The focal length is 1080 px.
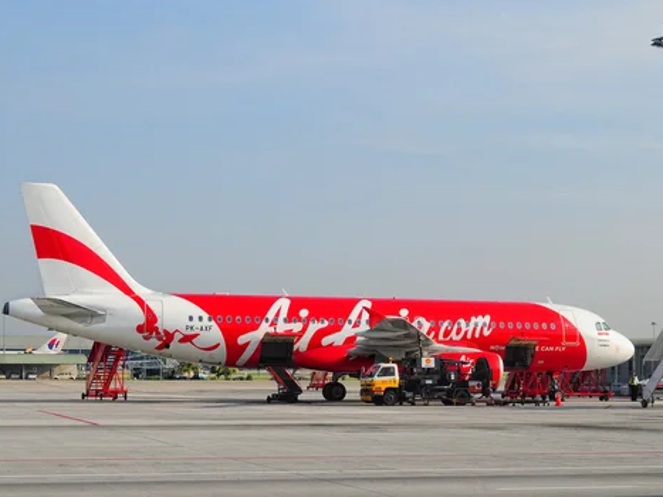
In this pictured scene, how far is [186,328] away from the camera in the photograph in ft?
137

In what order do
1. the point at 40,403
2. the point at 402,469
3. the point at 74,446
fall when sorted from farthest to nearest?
the point at 40,403 → the point at 74,446 → the point at 402,469

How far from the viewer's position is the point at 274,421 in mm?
30124

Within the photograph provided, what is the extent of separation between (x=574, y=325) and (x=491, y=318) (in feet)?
14.7

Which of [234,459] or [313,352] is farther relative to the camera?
[313,352]

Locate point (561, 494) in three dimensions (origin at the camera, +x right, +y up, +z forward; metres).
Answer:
(2.95, -3.16, 13.96)

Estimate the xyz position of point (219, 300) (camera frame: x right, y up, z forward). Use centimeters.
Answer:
(-446, -206, 4282)

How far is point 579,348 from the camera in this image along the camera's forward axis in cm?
4883

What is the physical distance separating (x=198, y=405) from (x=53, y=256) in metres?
8.01

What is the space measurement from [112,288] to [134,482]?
27.2 meters

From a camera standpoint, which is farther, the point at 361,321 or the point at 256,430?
the point at 361,321

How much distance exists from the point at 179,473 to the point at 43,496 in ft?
10.3

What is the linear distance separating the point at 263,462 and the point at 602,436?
1026 cm

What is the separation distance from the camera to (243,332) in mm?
42537

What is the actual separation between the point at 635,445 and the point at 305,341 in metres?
22.5

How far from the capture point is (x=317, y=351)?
44132 mm

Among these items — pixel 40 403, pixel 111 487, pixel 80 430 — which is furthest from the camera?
pixel 40 403

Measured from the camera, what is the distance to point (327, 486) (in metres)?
14.8

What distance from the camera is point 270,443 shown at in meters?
21.8

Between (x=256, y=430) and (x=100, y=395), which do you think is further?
(x=100, y=395)

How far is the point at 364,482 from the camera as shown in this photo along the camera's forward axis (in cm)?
1532

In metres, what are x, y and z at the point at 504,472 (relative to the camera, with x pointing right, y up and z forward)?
(2.68, -3.47, 16.83)

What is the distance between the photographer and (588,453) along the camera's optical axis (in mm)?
20387
